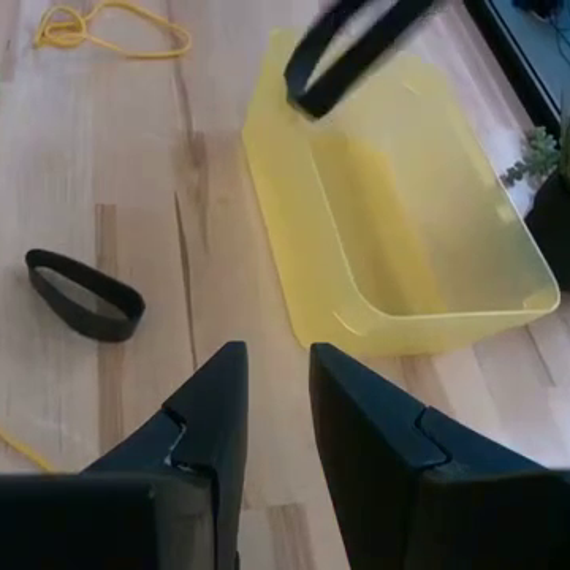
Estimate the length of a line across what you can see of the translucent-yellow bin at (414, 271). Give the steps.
Physical size ≈ 13.6 cm
Edge pixels: (265, 217), (485, 158)
Size in pixels = √((485 − 265)² + (217 − 158)²) = 228 px
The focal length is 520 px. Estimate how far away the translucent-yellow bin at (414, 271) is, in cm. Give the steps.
Distance from the camera = focal length × physical size ÷ size in pixels = 520 × 13.6 ÷ 228 = 31.0 cm
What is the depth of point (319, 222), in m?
0.23
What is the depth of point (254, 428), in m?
0.24
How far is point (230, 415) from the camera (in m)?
0.07
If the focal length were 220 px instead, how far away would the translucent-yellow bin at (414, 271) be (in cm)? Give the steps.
Distance from the camera = focal length × physical size ÷ size in pixels = 220 × 13.6 ÷ 228 = 13.1 cm
